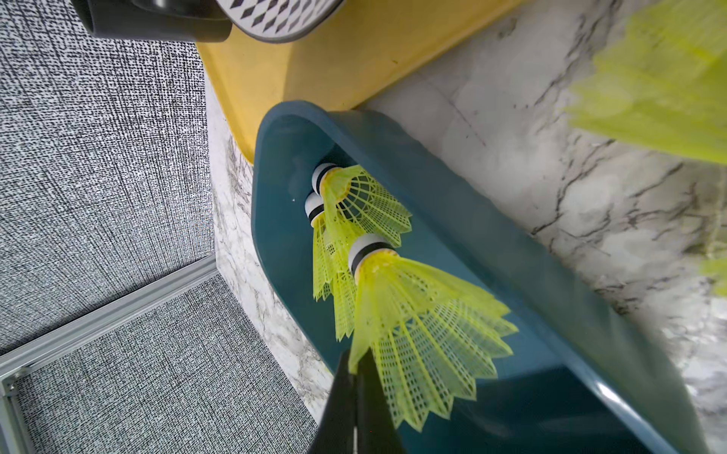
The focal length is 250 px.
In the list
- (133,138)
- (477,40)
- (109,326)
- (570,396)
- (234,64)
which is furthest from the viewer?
(109,326)

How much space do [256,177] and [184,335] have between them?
2.053 ft

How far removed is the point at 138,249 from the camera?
522 mm

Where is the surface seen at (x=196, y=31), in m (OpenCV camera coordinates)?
(-0.136, -0.152, 0.219)

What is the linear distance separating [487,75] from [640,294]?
11.1 centimetres

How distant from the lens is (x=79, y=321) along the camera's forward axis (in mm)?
521

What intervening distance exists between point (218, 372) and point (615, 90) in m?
0.751

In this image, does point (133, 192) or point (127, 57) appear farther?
point (133, 192)

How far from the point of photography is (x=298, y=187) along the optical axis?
196 mm

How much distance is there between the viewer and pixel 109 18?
0.177 m

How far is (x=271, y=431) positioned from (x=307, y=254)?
56.0cm

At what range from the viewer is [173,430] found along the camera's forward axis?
1.690 feet

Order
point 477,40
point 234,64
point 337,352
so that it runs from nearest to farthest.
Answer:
point 477,40 < point 337,352 < point 234,64

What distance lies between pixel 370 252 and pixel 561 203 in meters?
0.090

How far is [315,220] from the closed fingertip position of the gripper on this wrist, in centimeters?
11.0

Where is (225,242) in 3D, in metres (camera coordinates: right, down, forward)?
(-0.259, 0.041, 0.512)

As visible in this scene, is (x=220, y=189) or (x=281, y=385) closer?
(x=220, y=189)

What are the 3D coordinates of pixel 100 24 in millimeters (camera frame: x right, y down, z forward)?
(-179, -129, 178)

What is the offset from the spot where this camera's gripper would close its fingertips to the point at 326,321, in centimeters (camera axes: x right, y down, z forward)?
(-2.4, 2.6, 11.4)

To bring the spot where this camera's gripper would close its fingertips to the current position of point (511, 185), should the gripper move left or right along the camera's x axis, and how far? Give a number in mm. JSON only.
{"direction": "right", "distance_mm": 78}

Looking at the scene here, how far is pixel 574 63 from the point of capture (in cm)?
9.7

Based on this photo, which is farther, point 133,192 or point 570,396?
point 133,192

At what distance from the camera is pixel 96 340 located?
54.6 cm

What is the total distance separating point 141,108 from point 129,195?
157mm

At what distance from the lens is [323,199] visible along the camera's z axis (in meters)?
0.174

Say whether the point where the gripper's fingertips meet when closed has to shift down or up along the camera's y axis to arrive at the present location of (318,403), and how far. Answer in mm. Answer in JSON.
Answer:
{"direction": "down", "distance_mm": 275}

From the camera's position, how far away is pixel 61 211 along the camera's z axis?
1.220ft
